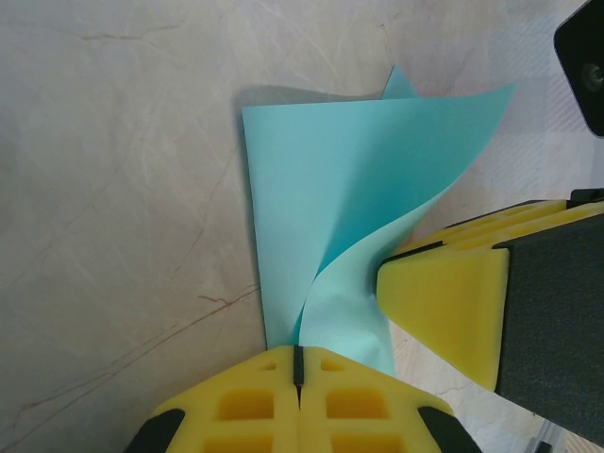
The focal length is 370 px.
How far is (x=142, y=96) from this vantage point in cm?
6.3

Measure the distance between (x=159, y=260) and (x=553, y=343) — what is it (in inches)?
3.40

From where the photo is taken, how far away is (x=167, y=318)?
0.232 feet

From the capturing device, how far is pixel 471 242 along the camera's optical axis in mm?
103

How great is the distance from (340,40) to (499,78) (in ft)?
0.437

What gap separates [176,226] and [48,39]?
0.034m

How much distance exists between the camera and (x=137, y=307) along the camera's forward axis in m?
0.066

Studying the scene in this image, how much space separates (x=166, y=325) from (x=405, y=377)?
0.366ft

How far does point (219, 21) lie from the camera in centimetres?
7.2

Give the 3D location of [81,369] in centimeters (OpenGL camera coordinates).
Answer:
(-3.5, -2.3, -6.1)

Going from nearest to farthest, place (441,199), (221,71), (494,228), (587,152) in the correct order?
(221,71)
(494,228)
(441,199)
(587,152)

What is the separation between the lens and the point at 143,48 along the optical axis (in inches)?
2.44

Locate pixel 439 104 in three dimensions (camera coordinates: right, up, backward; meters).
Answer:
(0.054, 0.047, -0.139)

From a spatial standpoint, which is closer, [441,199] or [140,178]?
[140,178]

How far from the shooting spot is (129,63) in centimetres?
6.1

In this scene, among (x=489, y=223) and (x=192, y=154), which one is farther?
(x=489, y=223)

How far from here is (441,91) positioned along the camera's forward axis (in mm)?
143
